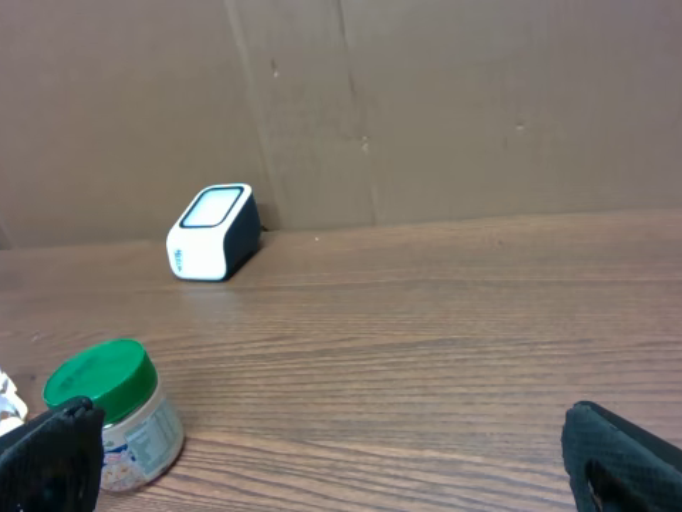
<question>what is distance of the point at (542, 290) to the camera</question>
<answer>43.6 cm</answer>
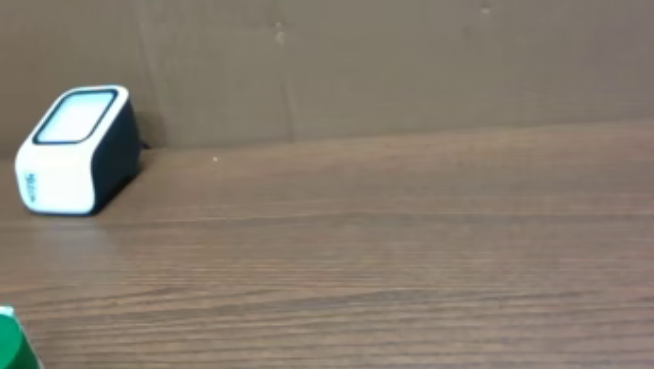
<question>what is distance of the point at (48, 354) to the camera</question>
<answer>38.7 cm</answer>
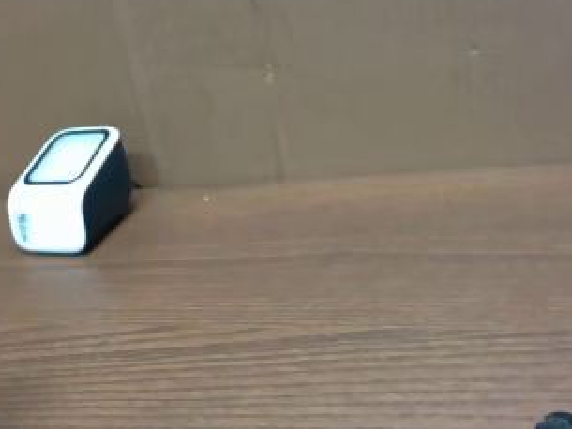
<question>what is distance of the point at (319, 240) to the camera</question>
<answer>52.4 cm</answer>
